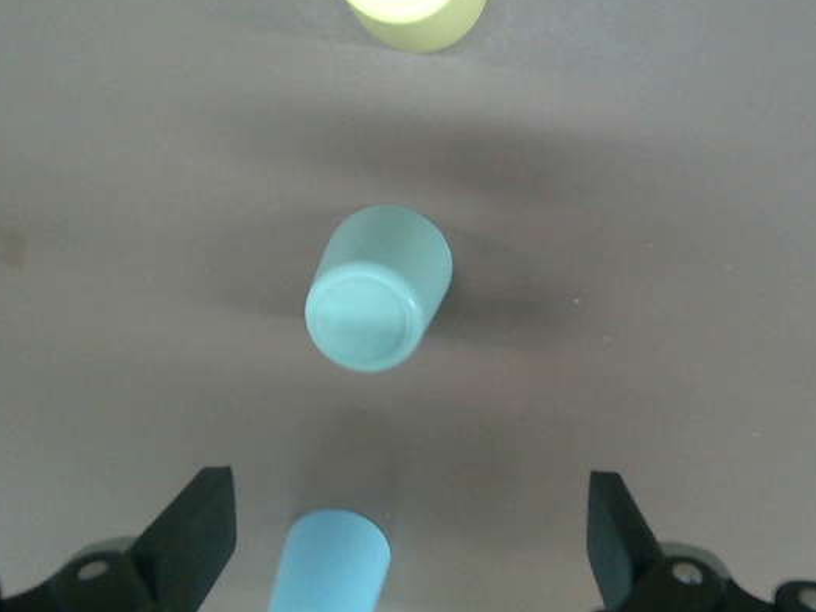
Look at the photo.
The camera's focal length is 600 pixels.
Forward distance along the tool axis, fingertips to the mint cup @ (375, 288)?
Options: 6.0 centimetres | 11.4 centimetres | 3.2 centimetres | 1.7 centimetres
11.4 centimetres
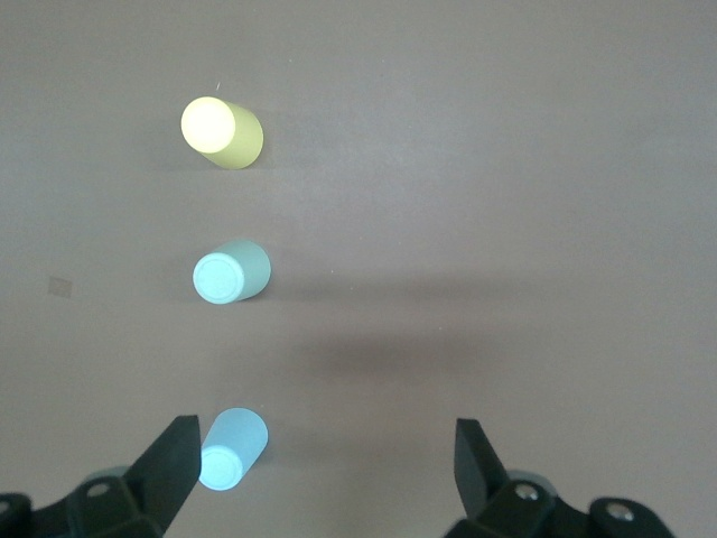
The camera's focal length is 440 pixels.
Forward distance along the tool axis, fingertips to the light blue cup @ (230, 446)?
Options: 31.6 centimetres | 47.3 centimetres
31.6 centimetres
